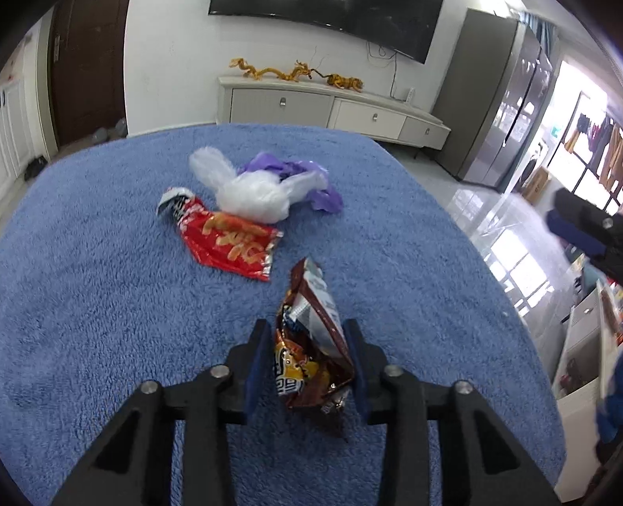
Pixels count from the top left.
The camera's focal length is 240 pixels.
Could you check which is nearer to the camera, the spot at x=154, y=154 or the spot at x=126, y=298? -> From the camera's viewpoint, the closer of the spot at x=154, y=154 and the spot at x=126, y=298 is the spot at x=126, y=298.
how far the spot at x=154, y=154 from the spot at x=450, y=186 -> The Euclidean distance from the spot at x=154, y=154 to the spot at x=450, y=186 measures 192.4 cm.
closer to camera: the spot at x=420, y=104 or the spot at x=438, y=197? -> The spot at x=420, y=104 and the spot at x=438, y=197 differ in depth, and the closer of them is the spot at x=438, y=197.
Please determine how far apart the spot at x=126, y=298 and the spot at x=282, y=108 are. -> As the crow flies, the spot at x=126, y=298 to the spot at x=282, y=108 is 128.3 cm.
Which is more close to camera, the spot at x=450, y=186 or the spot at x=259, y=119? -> For the spot at x=450, y=186 versus the spot at x=259, y=119, closer to the camera is the spot at x=259, y=119.
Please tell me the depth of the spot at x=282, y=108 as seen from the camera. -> The spot at x=282, y=108 appears at a camera distance of 112.3 cm.
